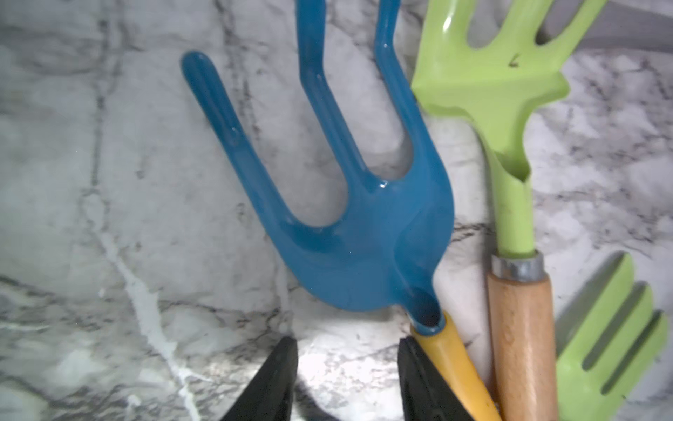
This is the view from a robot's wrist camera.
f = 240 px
the yellow handle at pixel (445,349) left/right of gripper: right
